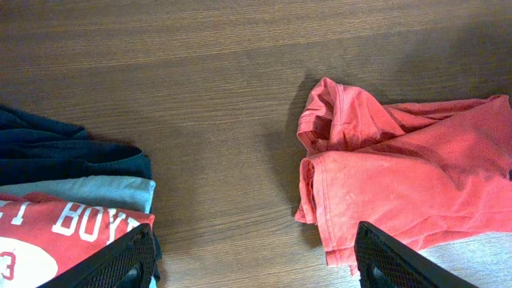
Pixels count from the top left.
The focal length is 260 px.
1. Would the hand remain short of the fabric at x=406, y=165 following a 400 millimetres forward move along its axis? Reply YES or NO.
NO
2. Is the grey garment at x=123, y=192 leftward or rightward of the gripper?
left
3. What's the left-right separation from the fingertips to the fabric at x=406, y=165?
209 millimetres right
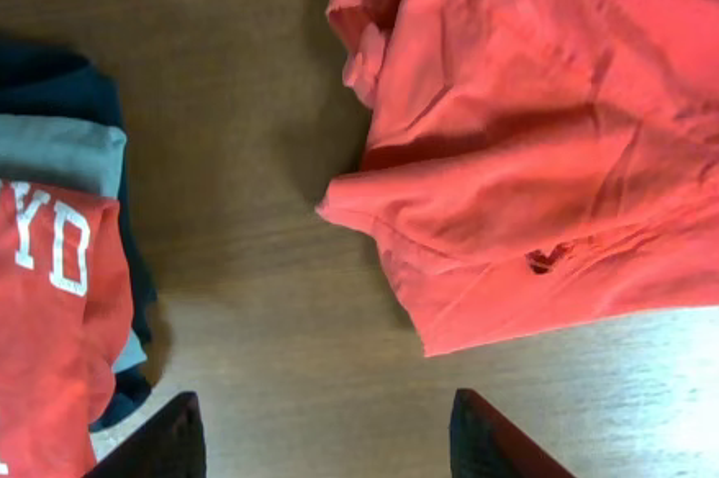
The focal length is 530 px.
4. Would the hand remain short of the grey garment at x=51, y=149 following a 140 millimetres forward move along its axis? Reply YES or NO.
YES
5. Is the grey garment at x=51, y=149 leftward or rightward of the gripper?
left
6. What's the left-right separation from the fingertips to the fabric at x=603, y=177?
169 millimetres right
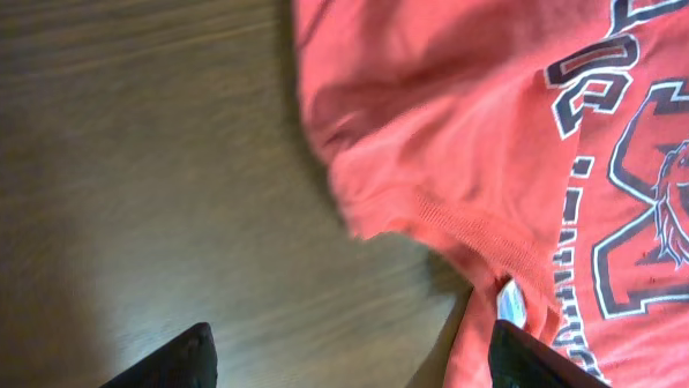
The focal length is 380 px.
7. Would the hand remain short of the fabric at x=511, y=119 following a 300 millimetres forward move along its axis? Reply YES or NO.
NO
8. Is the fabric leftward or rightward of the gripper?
right
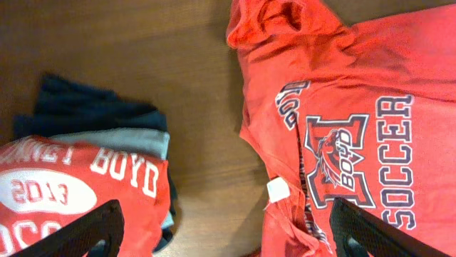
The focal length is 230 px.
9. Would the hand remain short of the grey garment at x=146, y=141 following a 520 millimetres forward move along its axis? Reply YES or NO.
NO
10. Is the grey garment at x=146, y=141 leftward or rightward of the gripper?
left
